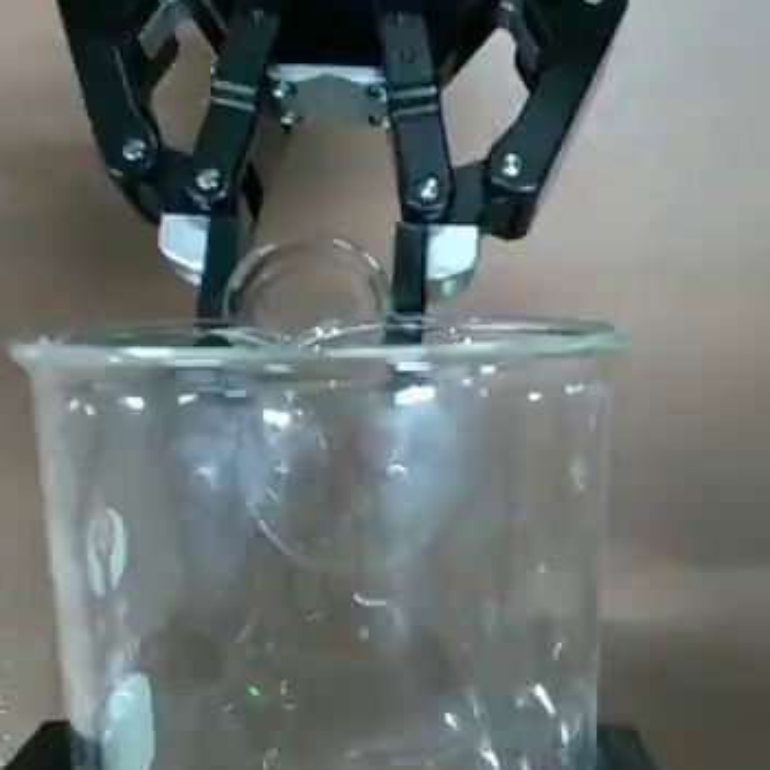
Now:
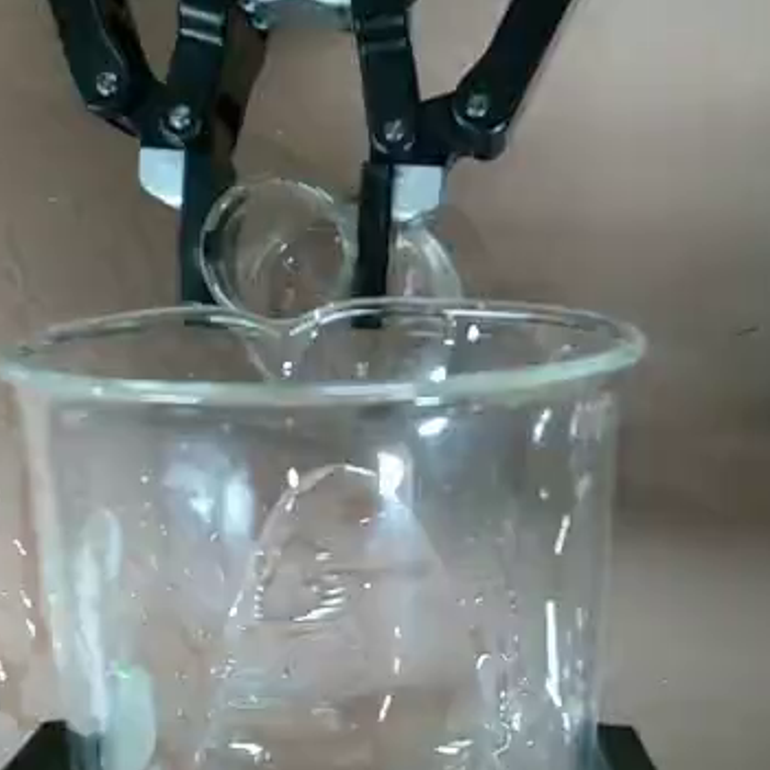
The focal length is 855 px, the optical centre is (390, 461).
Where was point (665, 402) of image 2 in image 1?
[723, 558]
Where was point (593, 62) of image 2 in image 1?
[613, 246]
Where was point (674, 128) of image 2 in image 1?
[695, 300]
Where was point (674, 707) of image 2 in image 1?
out of view
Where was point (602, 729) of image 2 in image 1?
on the gripper
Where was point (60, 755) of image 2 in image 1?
on the gripper
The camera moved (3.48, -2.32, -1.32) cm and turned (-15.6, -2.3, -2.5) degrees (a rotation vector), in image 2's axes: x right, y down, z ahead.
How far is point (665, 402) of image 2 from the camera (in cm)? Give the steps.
Match in image 1: (723, 558)
Lens distortion: small
Without the rotation = (723, 558) rotated by (15.6, 2.3, 2.5) degrees = (765, 339)
Parallax in x = 765 − 665 = 100 px
Pixels from centre = 765 − 390 = 375 px
Depth = (focal length × move right − pixels from centre × move ahead) ÷ parallax = (855 × 3.48 − 375 × (-1.32)) ÷ 100 = (2975.4 − (-495)) ÷ 100 = 3470.4 ÷ 100 = 34.7 cm
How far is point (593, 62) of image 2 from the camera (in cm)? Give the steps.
Match in image 1: (613, 246)
Lens distortion: small
Without the rotation = (613, 246) rotated by (15.6, 2.3, 2.5) degrees = (694, -19)
Parallax in x = 694 − 593 = 101 px
Pixels from centre = 694 − 390 = 304 px
Depth = (focal length × move right − pixels from centre × move ahead) ÷ parallax = (855 × 3.48 − 304 × (-1.32)) ÷ 101 = (2975.4 − (-401.28)) ÷ 101 = 3376.68 ÷ 101 = 33.4 cm
